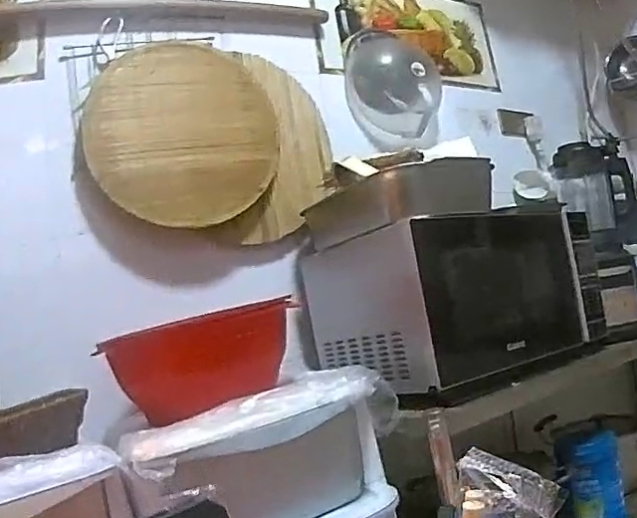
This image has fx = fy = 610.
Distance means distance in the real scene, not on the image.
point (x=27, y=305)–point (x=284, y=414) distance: 503 mm
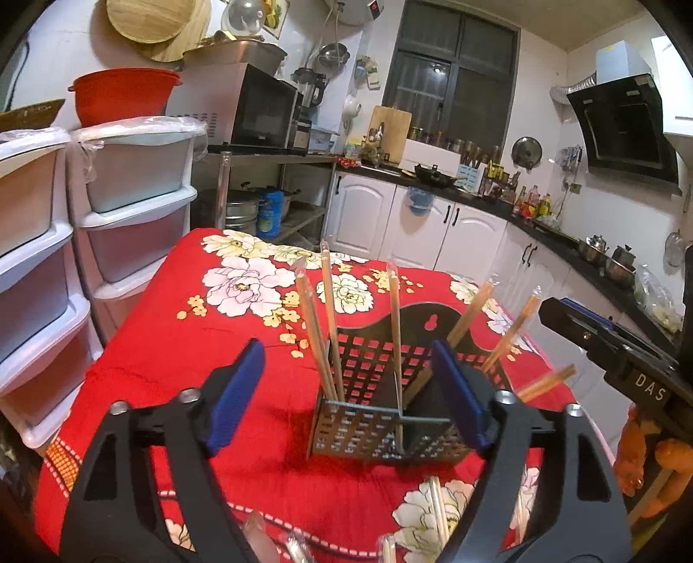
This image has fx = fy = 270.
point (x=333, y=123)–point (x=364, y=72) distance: 581 mm
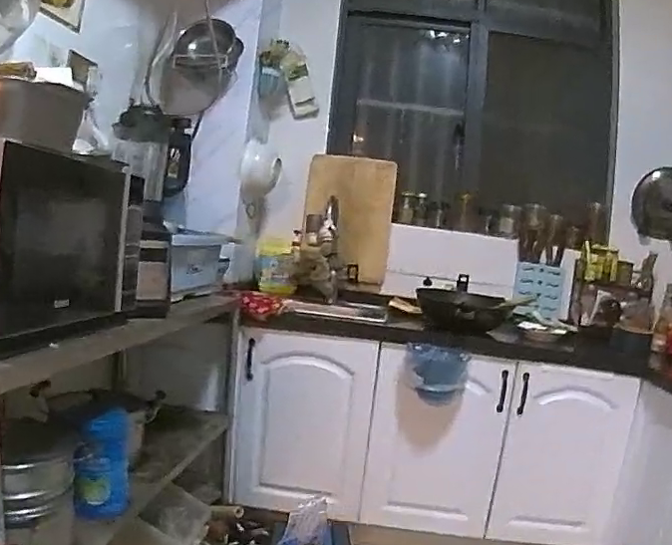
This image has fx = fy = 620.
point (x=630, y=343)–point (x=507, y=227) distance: 644 mm
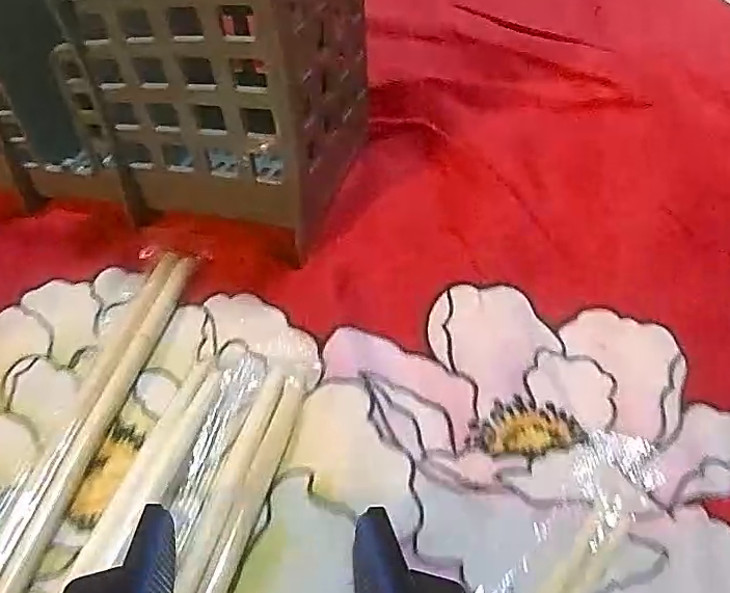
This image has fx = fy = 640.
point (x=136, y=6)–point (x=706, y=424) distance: 167 mm
